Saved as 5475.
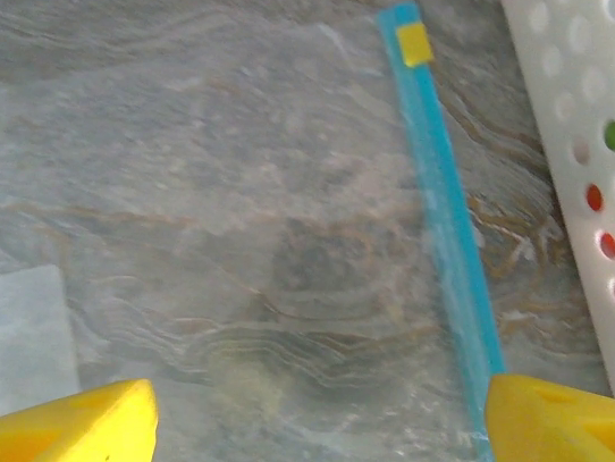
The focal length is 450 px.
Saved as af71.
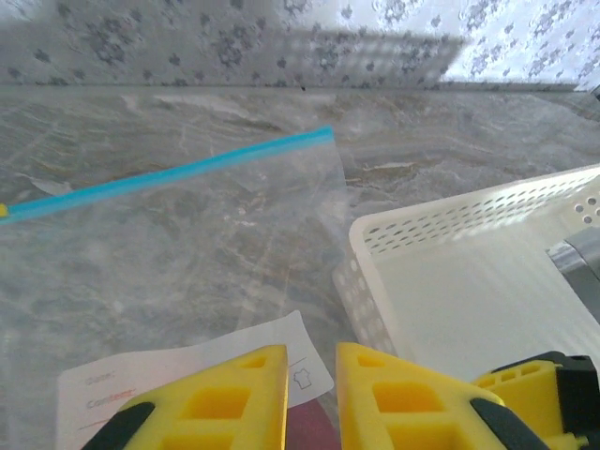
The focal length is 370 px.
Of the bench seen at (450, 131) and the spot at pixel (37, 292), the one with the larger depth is the bench seen at (450, 131).
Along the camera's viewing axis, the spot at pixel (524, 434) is 54 mm out.
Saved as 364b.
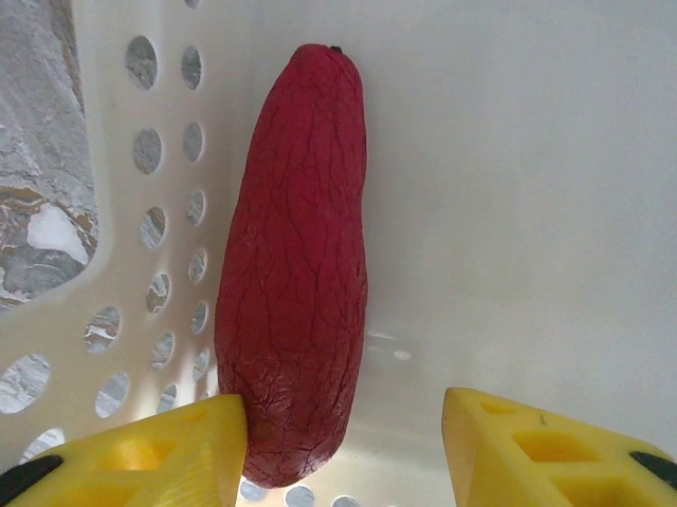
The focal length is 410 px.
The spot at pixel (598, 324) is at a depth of 110 mm.
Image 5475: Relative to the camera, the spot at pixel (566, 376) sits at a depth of 149 mm.
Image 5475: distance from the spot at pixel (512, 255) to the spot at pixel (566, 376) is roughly 44 mm
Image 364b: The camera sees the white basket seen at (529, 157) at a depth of 97 mm.
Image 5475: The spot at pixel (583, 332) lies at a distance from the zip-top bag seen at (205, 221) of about 135 mm.
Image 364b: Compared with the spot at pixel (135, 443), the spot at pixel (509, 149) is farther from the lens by 26 mm.
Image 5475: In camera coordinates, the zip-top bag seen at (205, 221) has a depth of 154 mm.
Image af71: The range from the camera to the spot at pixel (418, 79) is 498 mm.
